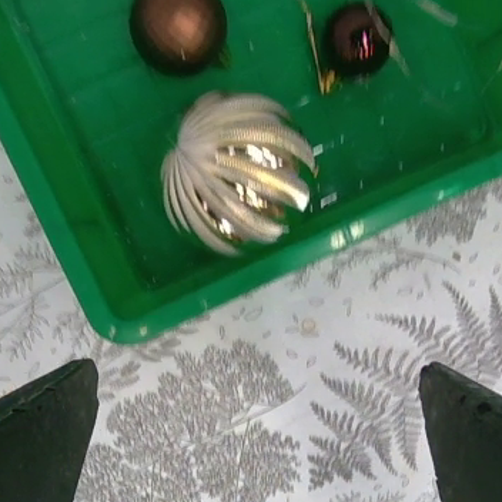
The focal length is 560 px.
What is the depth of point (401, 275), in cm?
31.9
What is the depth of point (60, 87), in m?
0.298
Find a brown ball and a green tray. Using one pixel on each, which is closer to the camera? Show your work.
Brown ball: at (177, 22), depth: about 25.6 cm
Green tray: at (84, 120), depth: about 30.1 cm
Comparison: 25.6 < 30.1
Closer: brown ball
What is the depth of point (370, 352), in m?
0.324
